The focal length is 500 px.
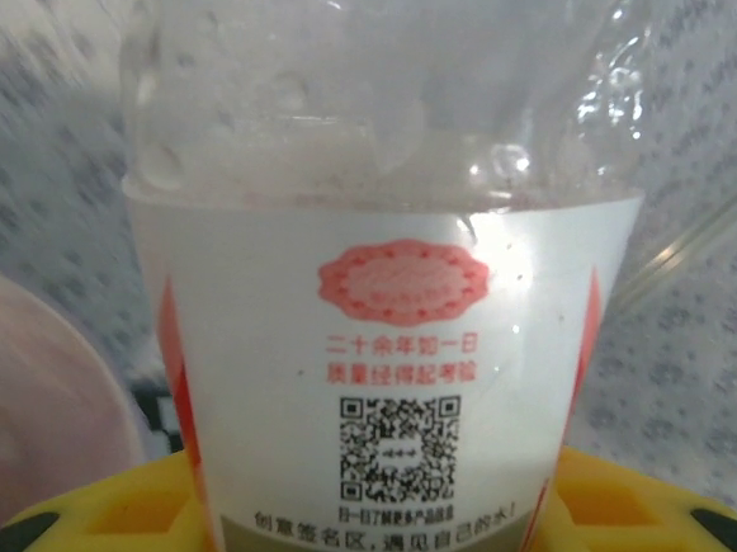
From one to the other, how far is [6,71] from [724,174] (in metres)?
0.805

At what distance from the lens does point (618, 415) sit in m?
0.819

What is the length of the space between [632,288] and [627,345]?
0.095 metres

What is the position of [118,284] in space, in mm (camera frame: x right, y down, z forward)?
(-223, 8, 439)

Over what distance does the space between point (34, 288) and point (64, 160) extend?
133 mm

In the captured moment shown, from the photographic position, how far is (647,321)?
31.69 inches

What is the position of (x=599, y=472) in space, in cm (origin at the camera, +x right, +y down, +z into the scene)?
(3.3, 2.8, 7.2)

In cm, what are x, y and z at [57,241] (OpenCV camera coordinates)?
(-24.5, -2.7, 38.5)

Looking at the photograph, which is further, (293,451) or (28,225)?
(28,225)

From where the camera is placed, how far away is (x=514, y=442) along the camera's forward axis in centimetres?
5.8

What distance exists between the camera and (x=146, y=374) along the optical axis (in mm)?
547

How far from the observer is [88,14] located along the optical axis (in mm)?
282

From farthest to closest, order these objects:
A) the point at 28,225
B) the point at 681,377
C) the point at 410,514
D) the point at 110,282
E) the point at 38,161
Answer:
the point at 681,377, the point at 110,282, the point at 28,225, the point at 38,161, the point at 410,514

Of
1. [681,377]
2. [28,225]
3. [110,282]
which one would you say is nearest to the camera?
[28,225]

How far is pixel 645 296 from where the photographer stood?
2.661ft

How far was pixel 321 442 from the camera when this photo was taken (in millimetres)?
53

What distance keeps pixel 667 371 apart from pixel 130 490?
2.849 feet

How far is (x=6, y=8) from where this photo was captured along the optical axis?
0.875ft

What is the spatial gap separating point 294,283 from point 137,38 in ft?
1.041

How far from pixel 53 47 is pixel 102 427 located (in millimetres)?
222

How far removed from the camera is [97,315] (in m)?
0.457

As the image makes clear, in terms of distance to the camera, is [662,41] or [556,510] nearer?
[556,510]

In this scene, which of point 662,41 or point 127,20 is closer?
point 127,20
